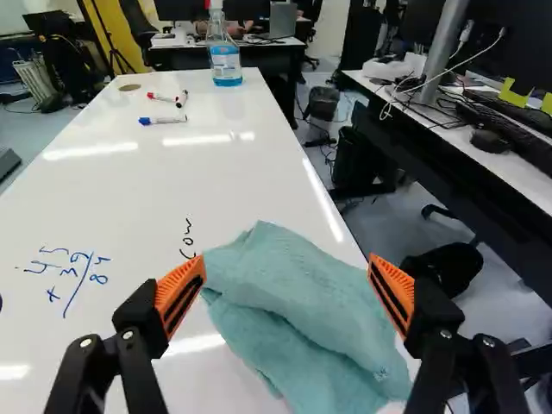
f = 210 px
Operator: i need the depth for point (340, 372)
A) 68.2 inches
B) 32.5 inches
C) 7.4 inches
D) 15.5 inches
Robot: C) 7.4 inches
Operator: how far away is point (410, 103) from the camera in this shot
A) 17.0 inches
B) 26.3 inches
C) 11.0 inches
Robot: B) 26.3 inches
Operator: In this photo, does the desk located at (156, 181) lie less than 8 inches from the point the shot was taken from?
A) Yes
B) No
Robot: B) No
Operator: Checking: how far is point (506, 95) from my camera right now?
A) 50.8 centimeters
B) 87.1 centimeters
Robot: A) 50.8 centimeters
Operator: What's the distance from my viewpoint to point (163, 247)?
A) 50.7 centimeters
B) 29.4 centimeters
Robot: B) 29.4 centimeters
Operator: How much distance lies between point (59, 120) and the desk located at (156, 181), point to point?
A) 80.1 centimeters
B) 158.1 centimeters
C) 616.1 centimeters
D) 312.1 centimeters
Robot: D) 312.1 centimeters
